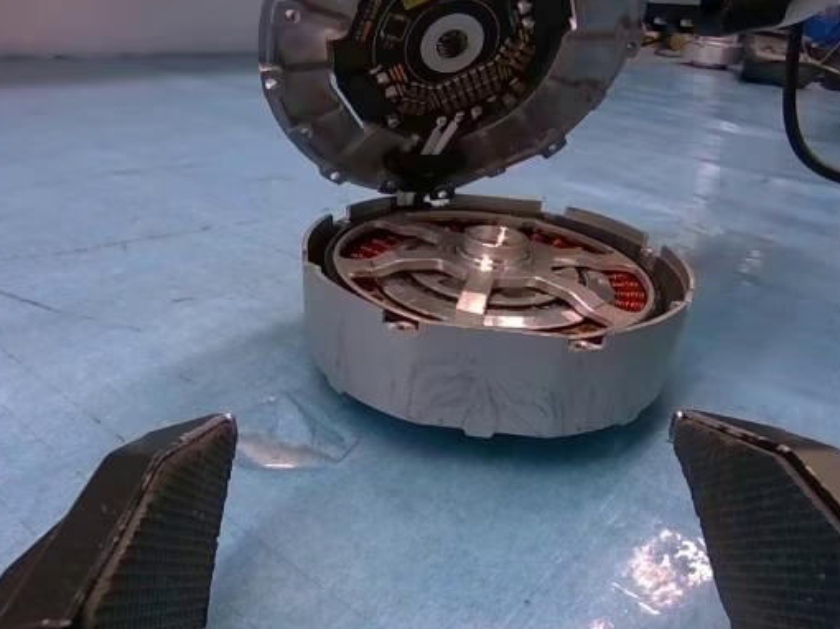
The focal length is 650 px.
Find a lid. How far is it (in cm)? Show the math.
Location: (420, 89)
Endpoints: (264, 90), (606, 90)
Apparent size = 606 − 264 = 342 px
Actual size ≈ 8.2 cm
Depth = focal length × actual size / apparent size = 650 × 8.2 / 342 = 15.6 cm
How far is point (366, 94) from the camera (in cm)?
15.8
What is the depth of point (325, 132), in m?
0.161
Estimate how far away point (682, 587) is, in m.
0.112
